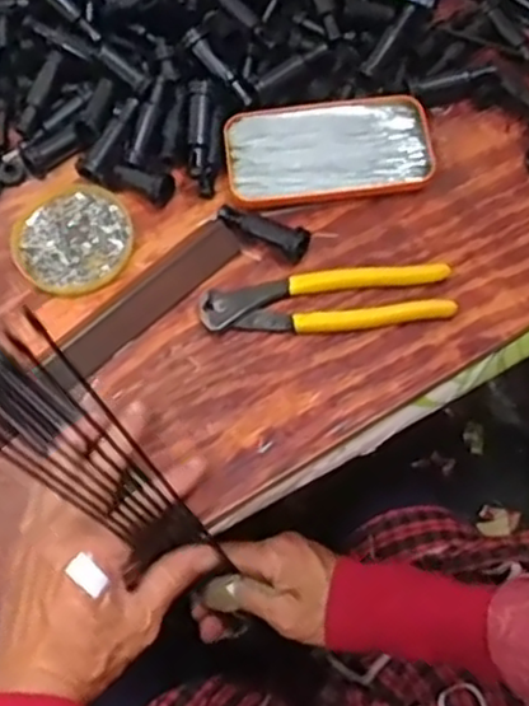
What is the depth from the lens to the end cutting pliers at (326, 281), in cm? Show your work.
Edge pixels: (201, 321), (452, 272)
Physical span across the line of sight: about 16.9 cm
Span in pixels = sqrt((452 - 201)^2 + (321 - 272)^2) = 256 px
Focal length: about 860 px
Depth = focal length * physical span / span in pixels = 860 * 16.9 / 256 = 56.8 cm
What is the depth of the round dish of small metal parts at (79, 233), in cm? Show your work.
Edge pixels: (10, 240), (133, 240)
Physical span across the line of sight: about 8.7 cm
Span in pixels = 133 - 10 = 123 px
Depth = focal length * physical span / span in pixels = 860 * 8.7 / 123 = 60.8 cm
